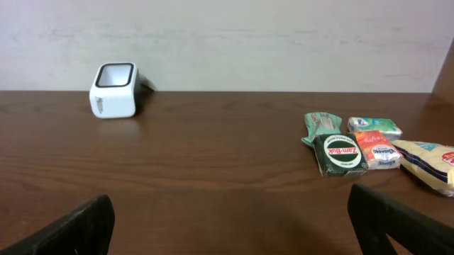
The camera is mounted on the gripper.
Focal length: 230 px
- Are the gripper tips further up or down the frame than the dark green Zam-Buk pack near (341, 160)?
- Down
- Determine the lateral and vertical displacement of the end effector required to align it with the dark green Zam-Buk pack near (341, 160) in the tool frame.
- 16.9 cm to the right and 11.3 cm down
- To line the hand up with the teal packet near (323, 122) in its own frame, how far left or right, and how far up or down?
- 17.7 cm to the right and 9.5 cm down
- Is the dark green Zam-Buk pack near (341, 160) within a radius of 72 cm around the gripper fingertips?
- Yes
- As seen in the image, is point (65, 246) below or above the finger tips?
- Below
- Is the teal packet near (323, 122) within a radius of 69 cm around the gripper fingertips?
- Yes
